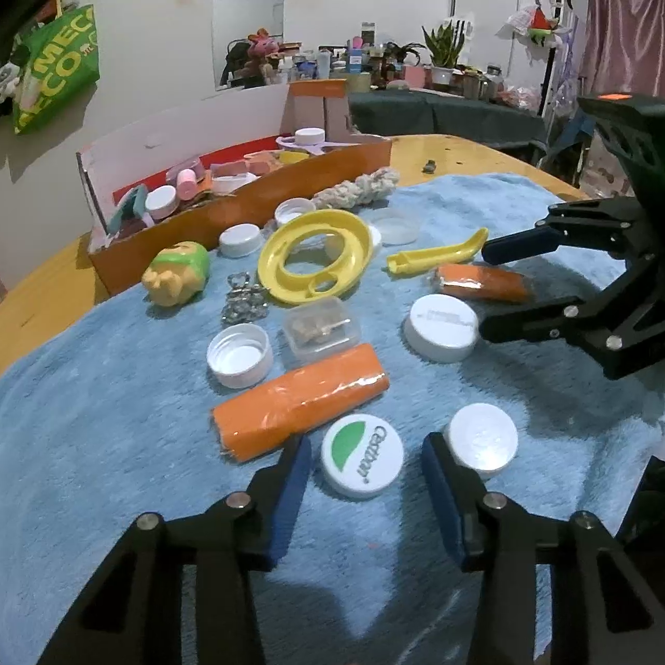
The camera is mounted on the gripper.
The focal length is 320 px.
To be horizontally centred in the wrist-camera photo, does the blue towel located at column 95, row 431 need to move right or left?
A: left B: right

B

Using the blue towel located at column 95, row 431 as the anchor, say whether the orange packet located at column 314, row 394 is right or left of it in the image.
A: left B: right

B

